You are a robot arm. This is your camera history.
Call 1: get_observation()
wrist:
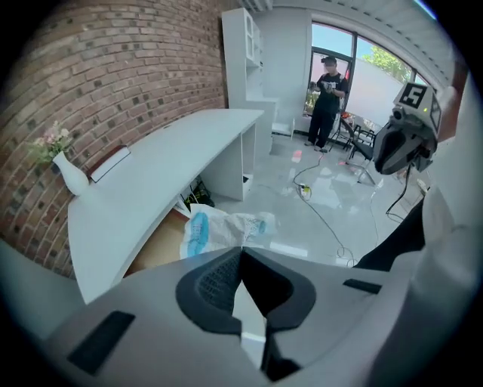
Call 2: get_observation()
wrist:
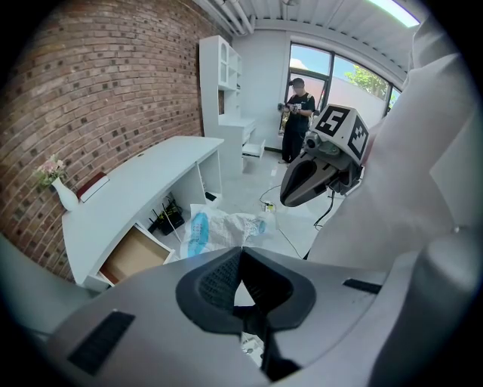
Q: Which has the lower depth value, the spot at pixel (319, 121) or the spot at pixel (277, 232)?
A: The spot at pixel (319, 121).
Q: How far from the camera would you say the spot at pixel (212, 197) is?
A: ~1.54 m.
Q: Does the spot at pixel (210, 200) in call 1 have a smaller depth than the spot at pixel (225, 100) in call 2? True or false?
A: True.
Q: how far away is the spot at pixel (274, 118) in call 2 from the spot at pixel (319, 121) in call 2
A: ~3.21 m.
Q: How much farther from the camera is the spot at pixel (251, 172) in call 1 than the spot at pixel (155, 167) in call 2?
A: 0.76 m.
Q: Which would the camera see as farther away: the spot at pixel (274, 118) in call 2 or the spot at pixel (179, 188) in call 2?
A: The spot at pixel (274, 118) in call 2.
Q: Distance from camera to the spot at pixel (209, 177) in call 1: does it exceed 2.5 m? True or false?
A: False.
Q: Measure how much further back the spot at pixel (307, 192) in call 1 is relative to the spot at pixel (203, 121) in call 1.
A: ~0.62 m.
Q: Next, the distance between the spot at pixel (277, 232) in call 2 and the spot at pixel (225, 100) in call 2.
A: ~2.75 m.
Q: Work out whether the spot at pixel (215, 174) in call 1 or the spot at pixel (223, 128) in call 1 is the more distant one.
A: The spot at pixel (215, 174) in call 1.
